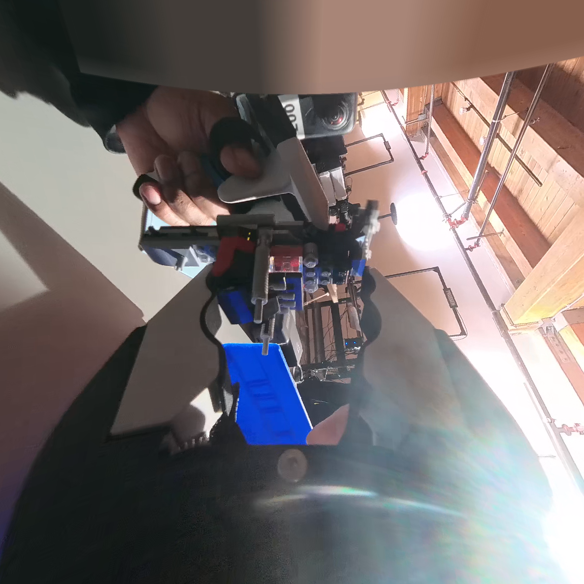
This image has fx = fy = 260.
Operator: Is the surface at (24, 0) nearer to the camera than the surface at (491, 378), or the other way round? Tell me briefly.
Robot: Going with the surface at (24, 0).
Operator: Is the surface at (177, 315) nearer to the camera than the surface at (204, 371), or the other way round? Tell me briefly.
Robot: Going with the surface at (204, 371).
Operator: Is the surface at (254, 410) nearer to the camera than the surface at (72, 211), or the other way round? Tell me briefly.
Robot: Going with the surface at (72, 211).
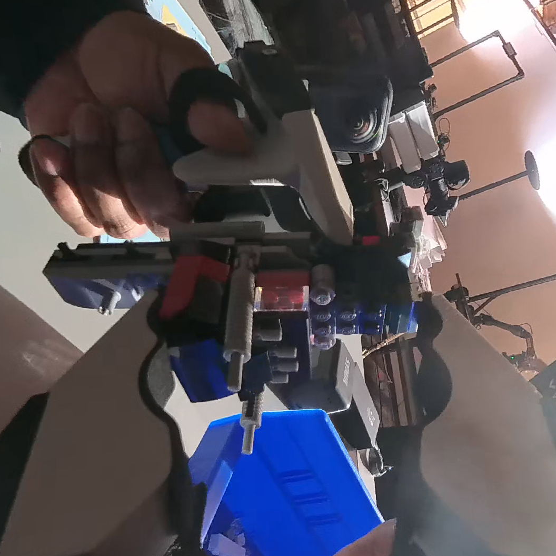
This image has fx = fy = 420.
Operator: Is the surface at (336, 378) nearer to the camera than the surface at (475, 400), or the other way round? Tell me briefly.
Robot: Going with the surface at (475, 400).
Operator: Is the surface at (36, 400) nearer to the camera than the surface at (146, 227), or the other way round? Tell me briefly.
Robot: Going with the surface at (36, 400).
Operator: Is the surface at (11, 123) nearer to the camera than the surface at (265, 11), or the other way round? Tell me briefly.
Robot: Going with the surface at (11, 123).
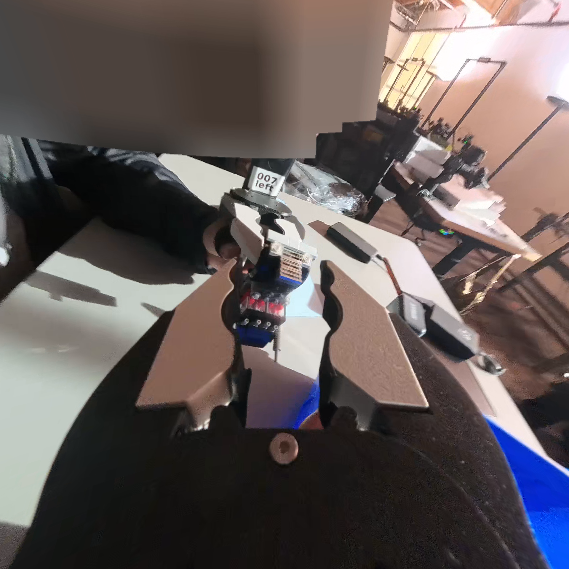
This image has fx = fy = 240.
Operator: Is the surface at (511, 266) nearer to the camera than the surface at (352, 294), or the other way round? Tell me briefly.
Robot: Going with the surface at (352, 294).
Operator: Is the surface at (292, 301) nearer to the camera than the surface at (411, 164), or the other way round? Tell me briefly.
Robot: Going with the surface at (292, 301).
Operator: Is the surface at (531, 58) nearer to the camera than the surface at (289, 274), or the other way round? Tell me briefly.
Robot: Going with the surface at (289, 274).
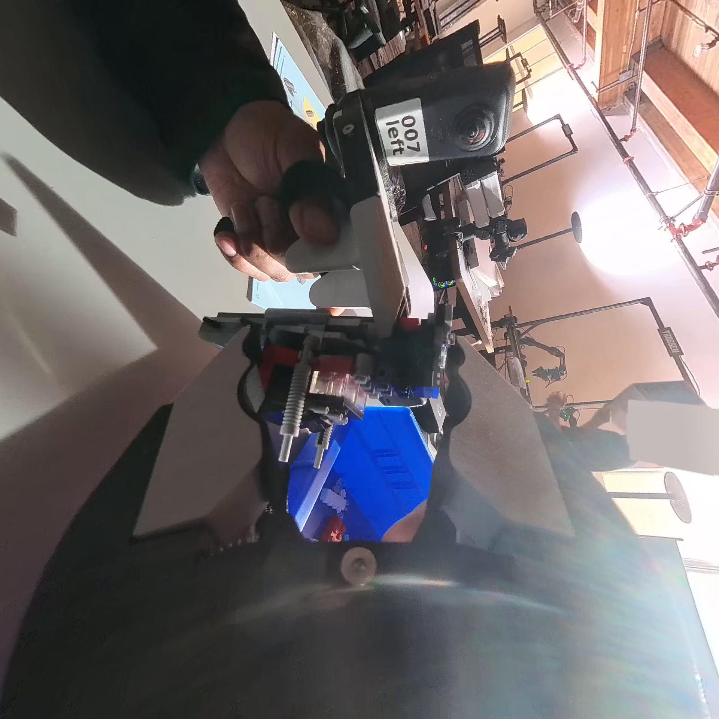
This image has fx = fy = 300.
Operator: Is the surface at (717, 509) nearer to the camera than the surface at (80, 259), or the other way round? Tell me briefly.
Robot: Going with the surface at (80, 259).
Operator: Is the surface at (50, 405) nearer to the camera than the surface at (368, 634), or the other way round? Tell me briefly.
Robot: Going with the surface at (368, 634).
Operator: Is the surface at (492, 425) nearer to the camera than the surface at (83, 72), or the other way round? Tell me briefly.
Robot: Going with the surface at (492, 425).
